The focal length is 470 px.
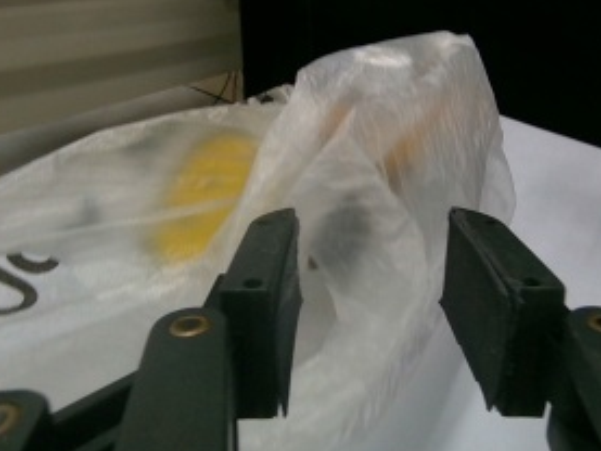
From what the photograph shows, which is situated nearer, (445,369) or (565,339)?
(565,339)

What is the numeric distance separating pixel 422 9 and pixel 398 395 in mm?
1386

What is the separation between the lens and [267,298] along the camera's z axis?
0.246 feet

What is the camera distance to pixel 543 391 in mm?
76

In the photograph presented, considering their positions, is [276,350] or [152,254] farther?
[152,254]

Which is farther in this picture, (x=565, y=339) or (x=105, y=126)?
(x=105, y=126)

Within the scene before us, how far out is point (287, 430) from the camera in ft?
0.81

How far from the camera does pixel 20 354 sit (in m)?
0.28

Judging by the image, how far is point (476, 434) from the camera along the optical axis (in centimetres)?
25.3

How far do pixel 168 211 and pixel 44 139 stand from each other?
68.16 inches

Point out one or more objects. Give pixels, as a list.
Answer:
- bag (389, 142)

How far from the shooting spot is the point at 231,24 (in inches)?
76.32

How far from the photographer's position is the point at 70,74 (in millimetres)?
1489

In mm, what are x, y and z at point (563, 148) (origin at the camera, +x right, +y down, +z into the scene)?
(323, -95, 557)

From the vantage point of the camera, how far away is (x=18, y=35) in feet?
4.36

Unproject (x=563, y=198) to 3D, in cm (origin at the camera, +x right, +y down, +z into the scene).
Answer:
(26.6, -2.7, 46.1)

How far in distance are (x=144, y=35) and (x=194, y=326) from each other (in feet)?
5.87

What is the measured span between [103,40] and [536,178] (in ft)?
4.81
